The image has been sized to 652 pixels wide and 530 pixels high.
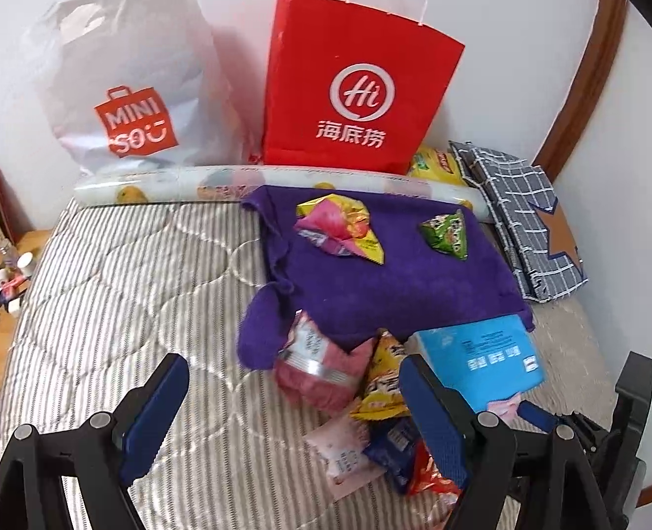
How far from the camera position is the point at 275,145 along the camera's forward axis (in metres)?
0.390

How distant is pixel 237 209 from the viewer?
0.369m

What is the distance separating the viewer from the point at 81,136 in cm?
25.8

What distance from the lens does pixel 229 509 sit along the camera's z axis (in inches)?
6.35

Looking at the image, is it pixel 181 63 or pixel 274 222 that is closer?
pixel 181 63

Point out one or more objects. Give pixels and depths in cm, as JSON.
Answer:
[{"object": "purple towel", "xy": [389, 279], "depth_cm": 34.7}, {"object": "green packet", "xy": [445, 232], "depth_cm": 37.6}, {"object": "white Miniso bag", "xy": [133, 82], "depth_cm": 22.6}, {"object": "pink snack bag", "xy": [320, 363], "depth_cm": 20.0}, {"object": "rolled printed sheet", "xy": [182, 185], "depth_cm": 32.6}, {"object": "red paper bag", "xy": [359, 82], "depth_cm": 33.0}]

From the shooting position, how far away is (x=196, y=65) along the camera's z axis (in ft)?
0.803

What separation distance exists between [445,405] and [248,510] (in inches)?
7.42

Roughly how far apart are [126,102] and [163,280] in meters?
0.208

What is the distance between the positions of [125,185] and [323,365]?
311 millimetres

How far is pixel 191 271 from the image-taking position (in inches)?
11.56

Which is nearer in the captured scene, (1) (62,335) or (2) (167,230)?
(1) (62,335)

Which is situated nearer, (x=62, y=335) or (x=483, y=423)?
(x=483, y=423)

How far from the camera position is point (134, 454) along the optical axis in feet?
0.180

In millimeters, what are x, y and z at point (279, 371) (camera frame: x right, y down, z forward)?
(-32, 75, 201)

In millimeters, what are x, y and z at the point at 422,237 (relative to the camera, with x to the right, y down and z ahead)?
(136, -39, 411)

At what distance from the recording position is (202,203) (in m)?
0.363

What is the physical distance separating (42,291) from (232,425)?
10.11 inches
